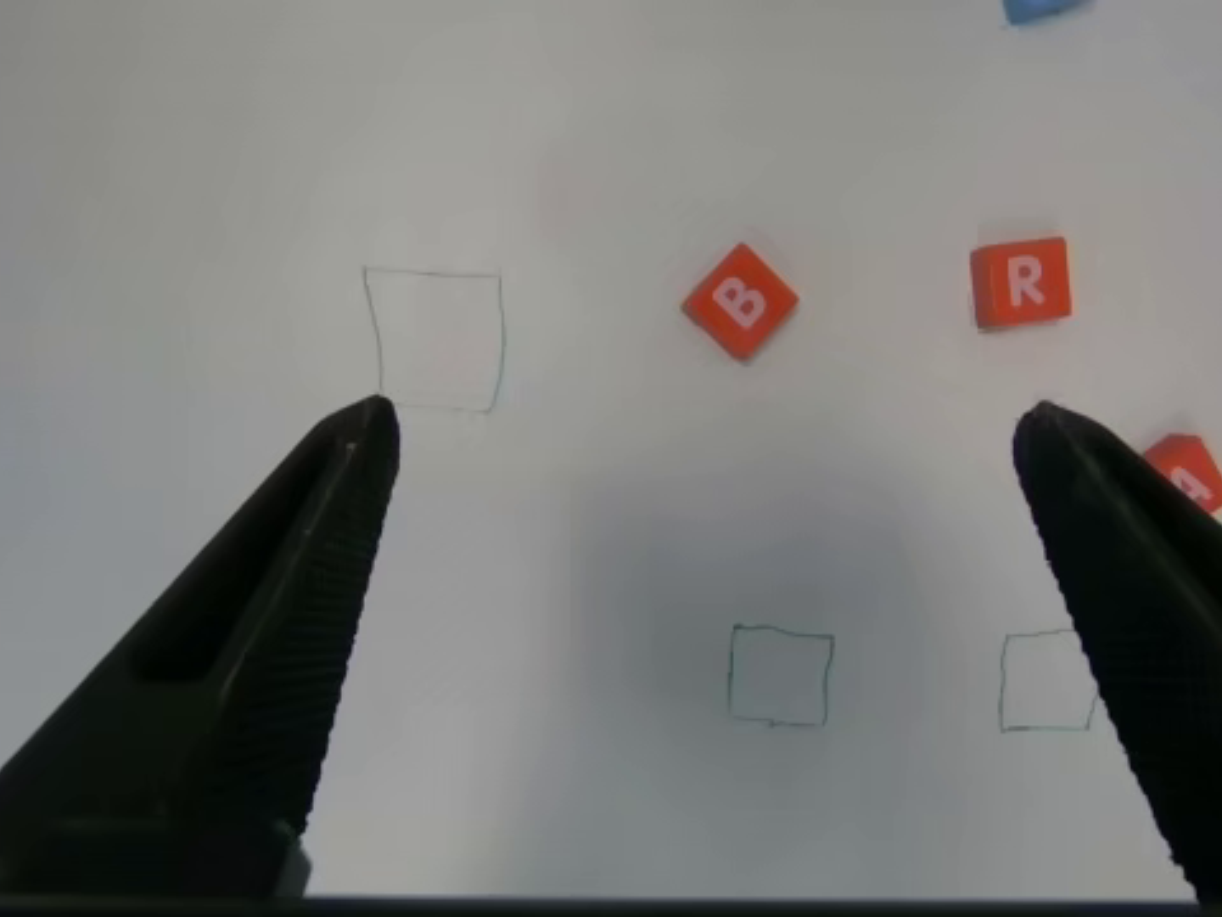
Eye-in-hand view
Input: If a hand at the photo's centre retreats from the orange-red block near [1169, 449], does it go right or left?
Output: left
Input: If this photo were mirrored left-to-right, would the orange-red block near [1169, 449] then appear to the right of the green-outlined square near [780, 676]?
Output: no
